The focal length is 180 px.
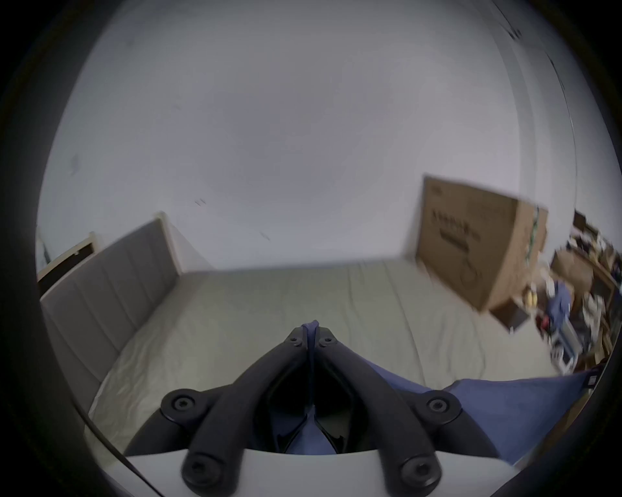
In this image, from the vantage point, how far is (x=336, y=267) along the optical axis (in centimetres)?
98.1

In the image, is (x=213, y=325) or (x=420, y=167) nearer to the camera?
(x=213, y=325)

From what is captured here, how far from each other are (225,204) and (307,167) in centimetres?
45.5

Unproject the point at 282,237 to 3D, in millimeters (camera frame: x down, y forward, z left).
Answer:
(-64, 968, 154)

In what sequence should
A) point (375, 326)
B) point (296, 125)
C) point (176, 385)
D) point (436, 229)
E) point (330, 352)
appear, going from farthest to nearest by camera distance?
point (436, 229) > point (296, 125) > point (375, 326) > point (176, 385) > point (330, 352)

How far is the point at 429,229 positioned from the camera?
0.909 metres

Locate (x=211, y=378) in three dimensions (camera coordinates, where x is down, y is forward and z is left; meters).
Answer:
(0.373, 0.394, 0.289)

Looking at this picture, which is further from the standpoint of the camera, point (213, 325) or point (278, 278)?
point (278, 278)

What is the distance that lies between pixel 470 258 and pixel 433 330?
0.371 metres

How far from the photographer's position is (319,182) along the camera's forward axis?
868mm

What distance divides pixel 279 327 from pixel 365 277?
1.604 feet

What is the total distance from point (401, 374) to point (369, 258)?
730mm

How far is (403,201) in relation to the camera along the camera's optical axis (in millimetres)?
941

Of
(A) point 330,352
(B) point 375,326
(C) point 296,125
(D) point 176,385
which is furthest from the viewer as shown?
(C) point 296,125

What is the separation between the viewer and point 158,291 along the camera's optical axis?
2.301ft

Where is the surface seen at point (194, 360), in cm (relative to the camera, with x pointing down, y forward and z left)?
(35.6, 43.9, 37.6)

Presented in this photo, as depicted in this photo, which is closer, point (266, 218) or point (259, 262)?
point (266, 218)

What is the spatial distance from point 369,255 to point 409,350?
64.8 centimetres

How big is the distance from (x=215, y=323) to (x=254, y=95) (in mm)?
1025

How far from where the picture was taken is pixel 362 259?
105.8 centimetres

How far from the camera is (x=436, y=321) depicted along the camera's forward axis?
56.5cm

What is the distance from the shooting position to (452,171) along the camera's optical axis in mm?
865

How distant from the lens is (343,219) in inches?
37.67
